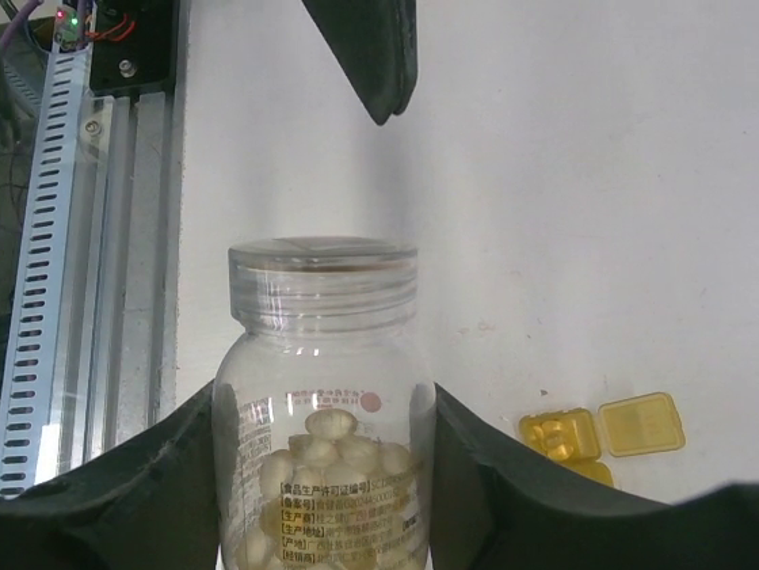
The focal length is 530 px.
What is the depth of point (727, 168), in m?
0.341
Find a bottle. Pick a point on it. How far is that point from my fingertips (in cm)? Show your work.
Where the fingertips would meet: pixel (326, 392), depth ≈ 14.9 cm
Bottle: pixel (324, 401), depth ≈ 9.9 cm
Ahead = object depth - fingertip depth = 9.9 - 14.9 = -5.0 cm
Right of the fingertips ≈ 0.0 cm
Down from the fingertips ≈ -0.4 cm
Distance = √(ahead² + right² + down²) = √((-5.0)² + 0.0² + (-0.4)²) = 5.0 cm
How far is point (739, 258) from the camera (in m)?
0.323
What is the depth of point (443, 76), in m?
0.388
